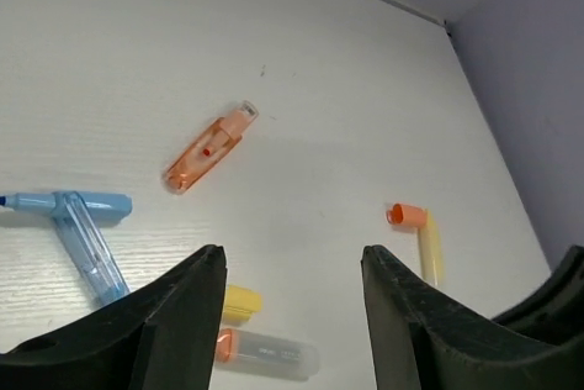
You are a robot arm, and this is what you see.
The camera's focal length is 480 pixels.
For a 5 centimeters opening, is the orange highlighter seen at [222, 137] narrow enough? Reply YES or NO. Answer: YES
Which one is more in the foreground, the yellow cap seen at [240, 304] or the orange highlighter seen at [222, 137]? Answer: the yellow cap
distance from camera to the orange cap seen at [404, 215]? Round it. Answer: 51 centimeters
